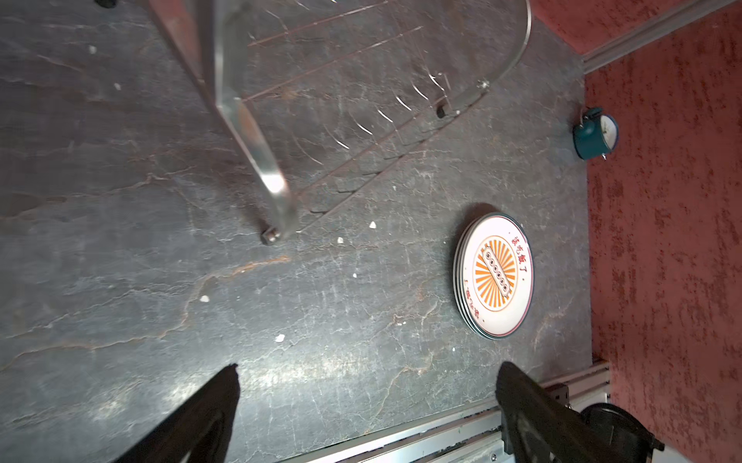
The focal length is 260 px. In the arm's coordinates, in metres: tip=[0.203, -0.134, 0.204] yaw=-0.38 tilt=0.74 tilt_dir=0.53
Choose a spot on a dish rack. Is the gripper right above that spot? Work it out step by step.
Dish rack: pixel (354, 76)
Spot straight below the gripper: (270, 301)
Gap right in the picture ~ 0.093 m
Gap up in the picture ~ 0.256 m
Picture right, in the arm's axes = (cos(yaw), sin(yaw)) = (cos(-0.38), sin(-0.38)) = (0.929, -0.371)
Picture up, in the arm's axes = (-sin(yaw), cos(yaw)) = (0.371, 0.929)
Move = gap right * picture right + gap up * picture up = 0.093 * (0.929, -0.371) + 0.256 * (0.371, 0.929) = (0.181, 0.203) m
Goal = tip + move = (0.203, -0.134) + (0.181, 0.203) = (0.384, 0.069) m
Distance to move = sqrt(0.181**2 + 0.203**2) = 0.272 m
Lined up (within 0.02 m)? 0.272 >= 0.02, so no
